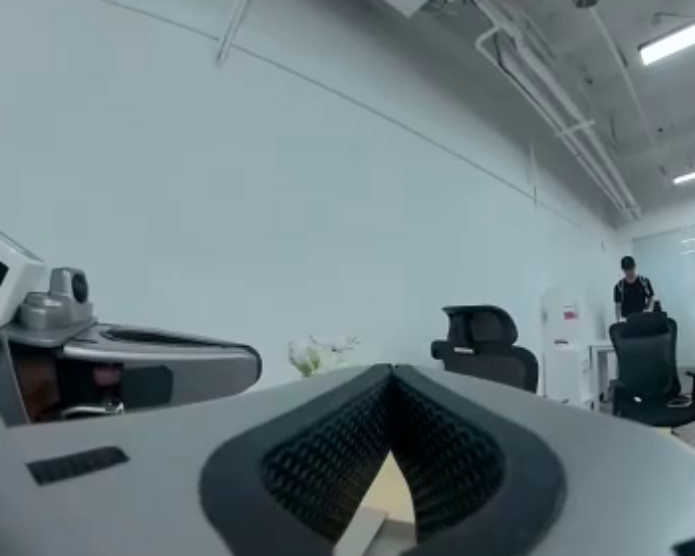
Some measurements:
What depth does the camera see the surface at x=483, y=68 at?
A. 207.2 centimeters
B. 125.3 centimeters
A.
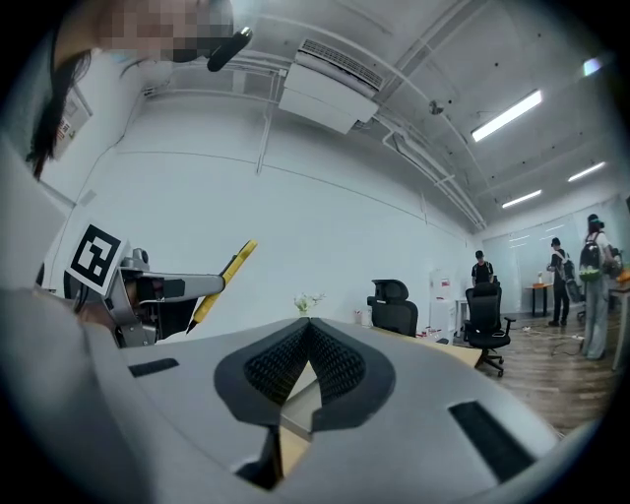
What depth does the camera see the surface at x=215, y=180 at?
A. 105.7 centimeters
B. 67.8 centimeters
A.
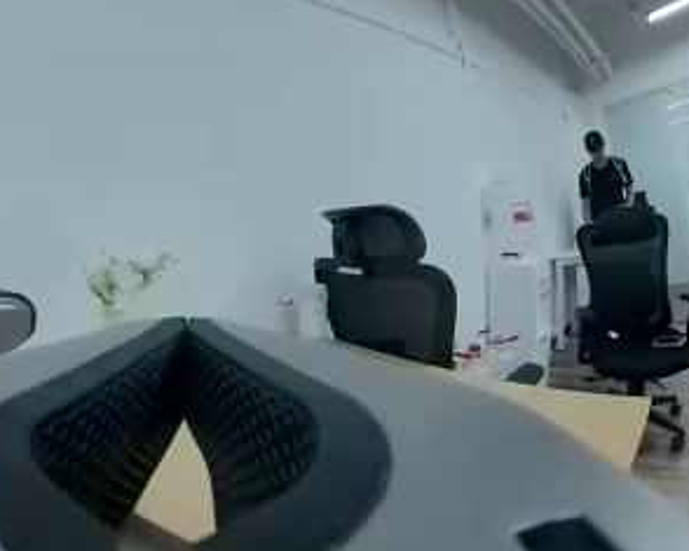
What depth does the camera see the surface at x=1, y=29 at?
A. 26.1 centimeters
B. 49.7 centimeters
B.
